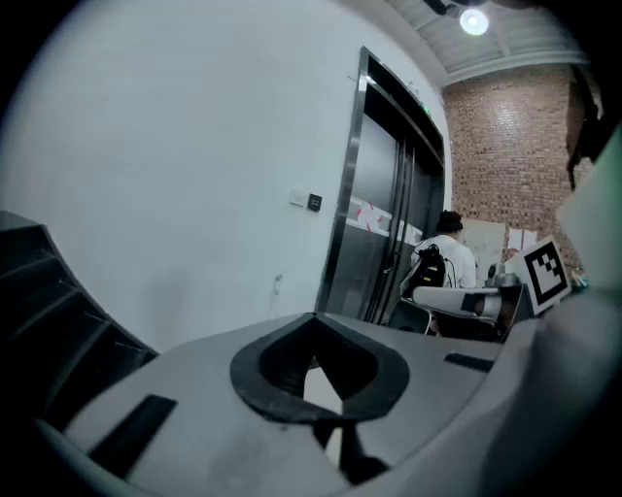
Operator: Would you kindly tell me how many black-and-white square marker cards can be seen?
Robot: Just one
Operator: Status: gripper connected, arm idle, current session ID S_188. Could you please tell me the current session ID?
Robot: S_188
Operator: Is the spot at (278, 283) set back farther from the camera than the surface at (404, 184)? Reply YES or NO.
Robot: NO.
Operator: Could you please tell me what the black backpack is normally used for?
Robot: Carrying personal belongings
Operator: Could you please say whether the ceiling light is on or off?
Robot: The ceiling light is on.
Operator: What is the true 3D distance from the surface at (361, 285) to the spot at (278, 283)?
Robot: The distance is about 99.9 cm.
